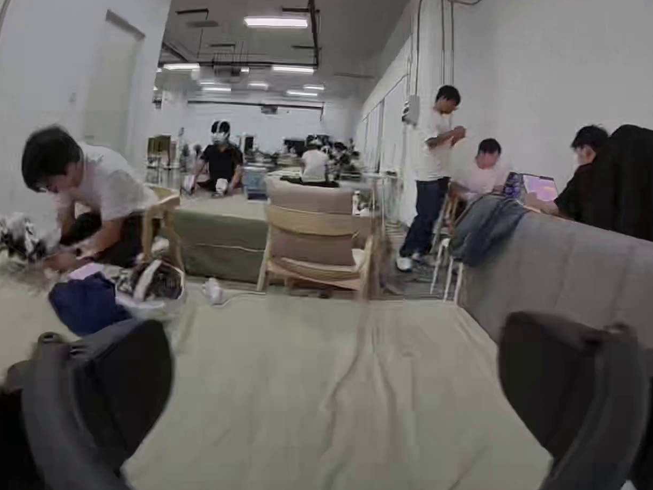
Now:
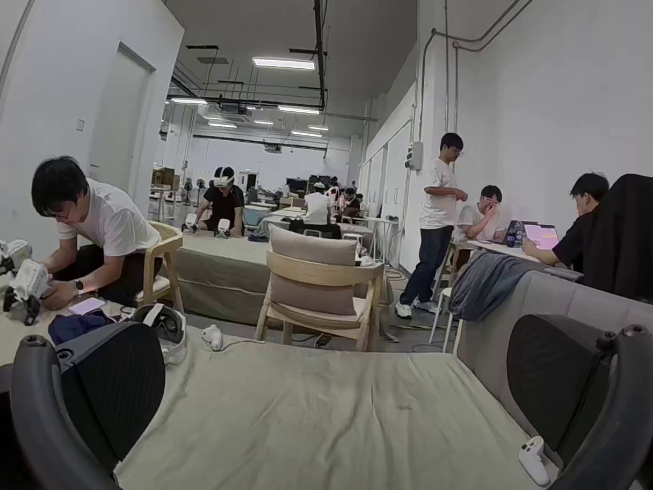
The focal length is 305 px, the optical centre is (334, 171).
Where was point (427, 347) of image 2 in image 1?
[427, 296]
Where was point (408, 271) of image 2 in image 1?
[407, 224]
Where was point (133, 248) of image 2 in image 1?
[130, 210]
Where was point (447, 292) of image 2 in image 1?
[446, 242]
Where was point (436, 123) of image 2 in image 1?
[433, 76]
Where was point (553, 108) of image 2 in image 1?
[551, 61]
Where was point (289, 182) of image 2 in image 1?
[287, 143]
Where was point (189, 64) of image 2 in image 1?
[179, 29]
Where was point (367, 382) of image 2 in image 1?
[367, 330]
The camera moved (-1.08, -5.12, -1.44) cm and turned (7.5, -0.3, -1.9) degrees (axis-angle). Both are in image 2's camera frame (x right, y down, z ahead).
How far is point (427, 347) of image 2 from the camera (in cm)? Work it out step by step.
Match in image 1: (427, 296)
Lens distortion: too large to triangulate
Depth by eye ≈ 184.4 cm
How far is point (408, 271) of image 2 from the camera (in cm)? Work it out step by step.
Match in image 1: (407, 224)
Lens distortion: small
With the camera's turn undone = (407, 224) rotated by (-7.5, 0.3, 1.9) degrees = (409, 269)
Shift in y = 269 - 271 = -2 px, too small to triangulate
Depth by eye ≈ 388.6 cm
